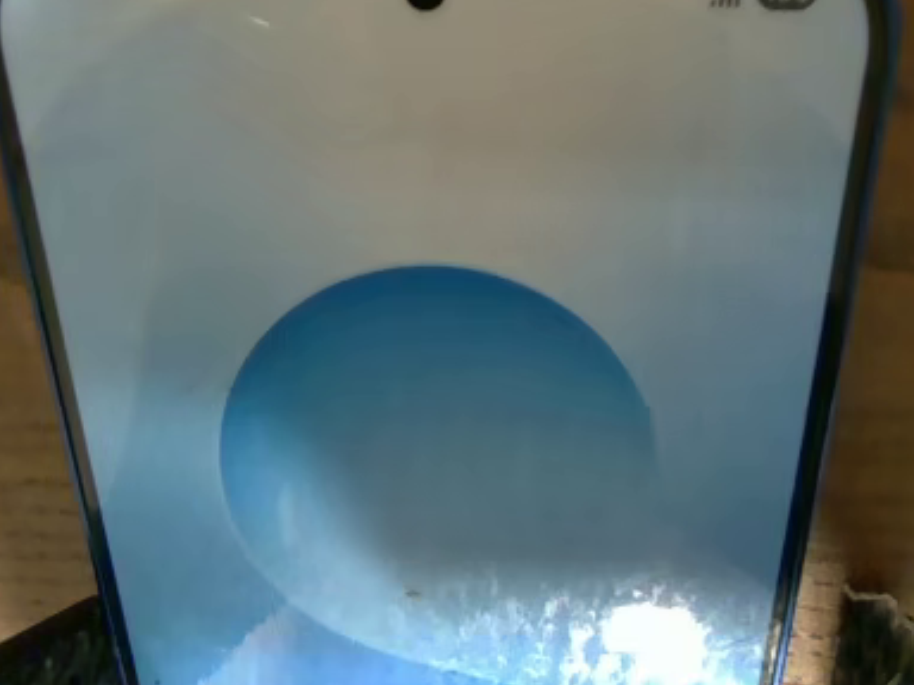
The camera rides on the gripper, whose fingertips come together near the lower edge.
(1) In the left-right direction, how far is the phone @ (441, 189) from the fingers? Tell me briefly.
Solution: 5 mm left, more or less.
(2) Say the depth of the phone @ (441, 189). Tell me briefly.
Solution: Depth: 69 mm.
